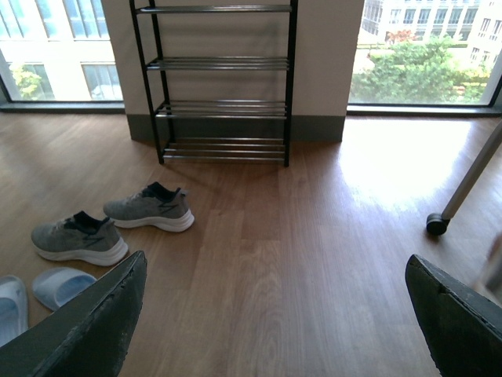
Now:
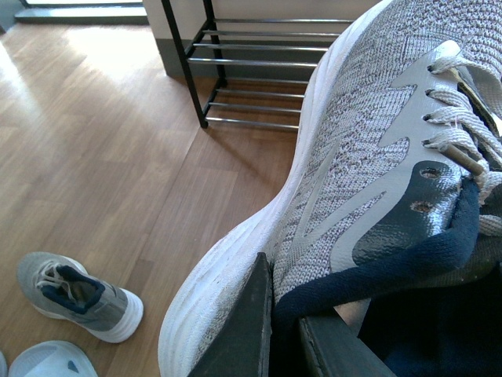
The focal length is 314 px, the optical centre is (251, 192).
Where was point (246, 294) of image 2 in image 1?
on the gripper
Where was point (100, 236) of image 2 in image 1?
hidden
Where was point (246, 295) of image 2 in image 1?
on the gripper
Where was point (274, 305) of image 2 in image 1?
on the gripper
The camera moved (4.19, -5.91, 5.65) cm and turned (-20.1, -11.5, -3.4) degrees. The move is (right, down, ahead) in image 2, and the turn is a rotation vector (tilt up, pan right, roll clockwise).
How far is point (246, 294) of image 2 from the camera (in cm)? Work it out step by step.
In image 1: it moves with the camera, so can't triangulate
Estimated depth ~ 7.3 cm
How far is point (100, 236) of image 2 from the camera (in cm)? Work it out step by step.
In image 1: hidden, so can't triangulate
Estimated depth ~ 68.6 cm
